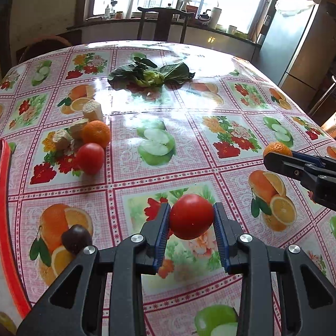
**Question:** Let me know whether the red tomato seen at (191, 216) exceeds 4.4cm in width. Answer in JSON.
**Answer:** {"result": false}

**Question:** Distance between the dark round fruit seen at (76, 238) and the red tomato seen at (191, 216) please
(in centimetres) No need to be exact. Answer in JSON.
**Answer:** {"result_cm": 9}

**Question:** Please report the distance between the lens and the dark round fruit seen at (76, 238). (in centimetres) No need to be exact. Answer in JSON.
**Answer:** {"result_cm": 10}

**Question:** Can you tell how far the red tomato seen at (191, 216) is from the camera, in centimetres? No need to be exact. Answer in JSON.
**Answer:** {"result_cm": 10}

